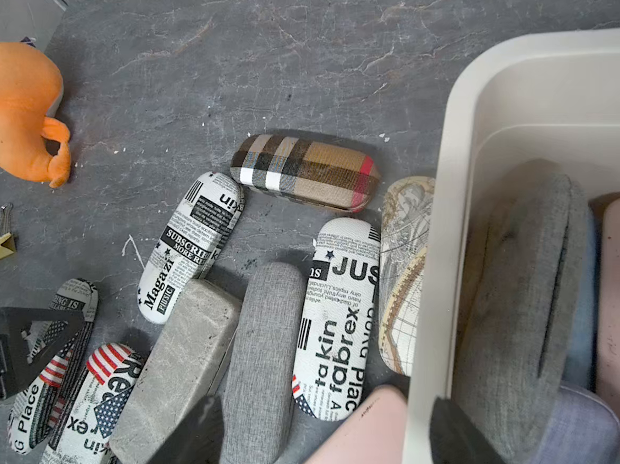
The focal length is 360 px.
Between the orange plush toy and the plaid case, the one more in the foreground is the plaid case.
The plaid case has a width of 6.0 cm.
